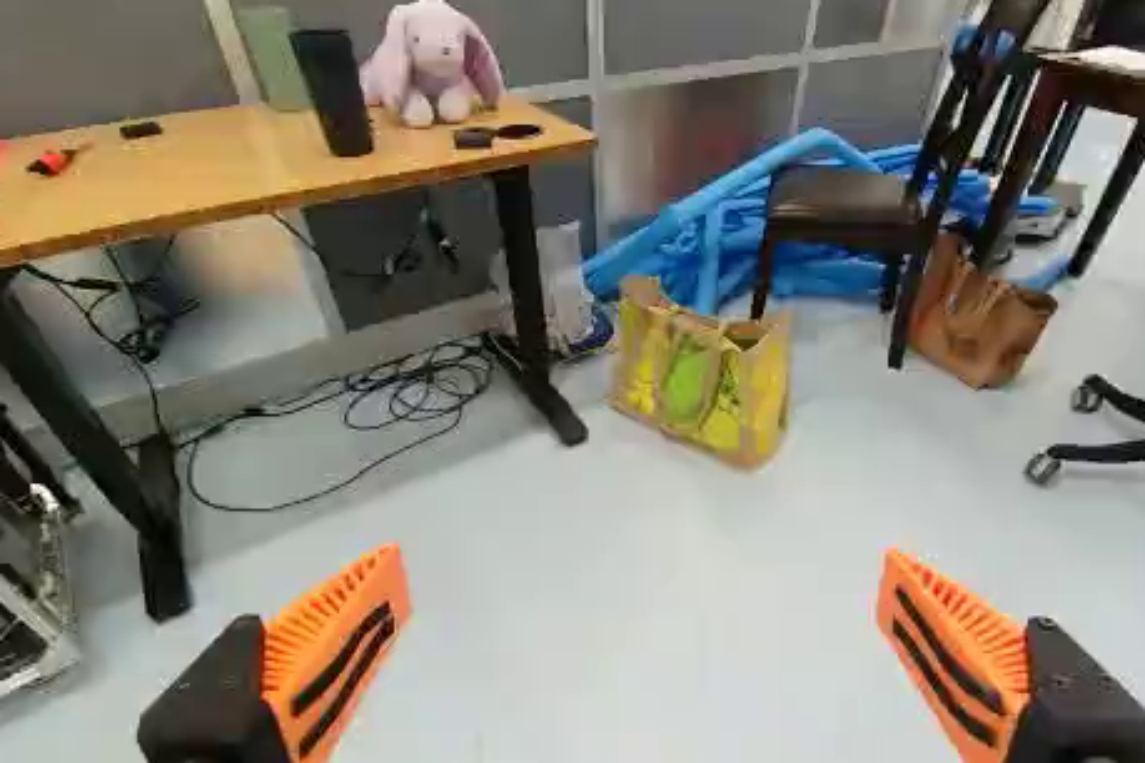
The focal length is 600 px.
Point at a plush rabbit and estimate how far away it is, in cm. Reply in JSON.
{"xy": [430, 61], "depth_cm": 104.8}
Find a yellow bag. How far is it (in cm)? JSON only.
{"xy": [699, 380], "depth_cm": 146.1}
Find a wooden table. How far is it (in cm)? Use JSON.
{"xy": [193, 173], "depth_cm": 91.1}
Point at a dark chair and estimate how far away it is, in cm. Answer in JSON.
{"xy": [901, 190], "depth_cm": 167.2}
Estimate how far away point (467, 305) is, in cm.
181.7
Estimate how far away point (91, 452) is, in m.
1.045
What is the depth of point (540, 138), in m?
1.055
